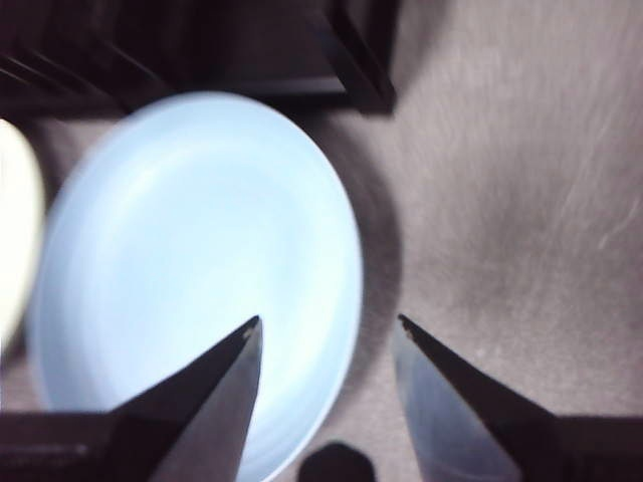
| the bare tabletop @ [502, 201] distance from viewpoint (meters) | 0.20 |
| the blue plate @ [196, 276] distance from viewpoint (meters) | 0.26 |
| the spot at [318, 62] distance from viewpoint (meters) | 0.24 |
| the spot at [368, 182] distance from viewpoint (meters) | 0.22 |
| the spot at [121, 340] distance from viewpoint (meters) | 0.27 |
| the spot at [331, 146] distance from viewpoint (meters) | 0.24 |
| the spot at [133, 174] camera distance (meters) | 0.28 |
